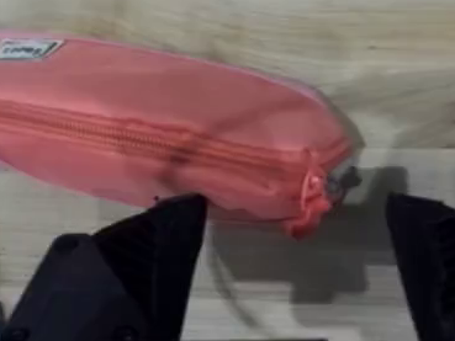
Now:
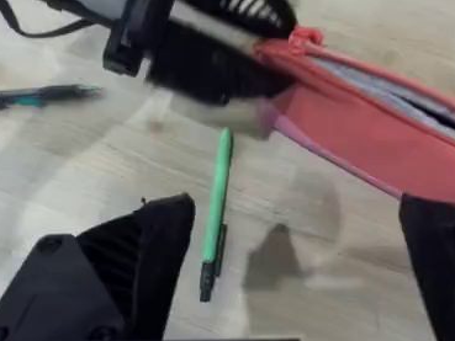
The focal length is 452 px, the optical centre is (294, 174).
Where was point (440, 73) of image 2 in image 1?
[196, 4]
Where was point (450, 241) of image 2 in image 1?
on the gripper
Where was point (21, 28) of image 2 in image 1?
out of view
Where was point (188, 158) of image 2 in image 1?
out of view
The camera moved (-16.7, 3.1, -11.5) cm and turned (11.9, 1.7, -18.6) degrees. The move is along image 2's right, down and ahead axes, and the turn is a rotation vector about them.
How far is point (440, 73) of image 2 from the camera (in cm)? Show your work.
Match in image 1: (196, 4)
Lens distortion: small
Corrected for the turn = (196, 4) rotated by (-11.9, -1.7, 18.6) degrees = (230, 80)
Parallax in x = 230 - 440 = -210 px
Pixels from centre = 230 - 294 = -64 px
Depth = (focal length * move right - pixels from centre * move ahead) / parallax = (452 * (-16.7) - (-64) * (-11.5)) / (-210) = (-7548.4 - 736) / (-210) = -8284.4 / (-210) = 39.4 cm
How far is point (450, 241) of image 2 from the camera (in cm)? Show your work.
Match in image 1: it moves with the camera, so can't triangulate
Depth by eye: about 14.9 cm
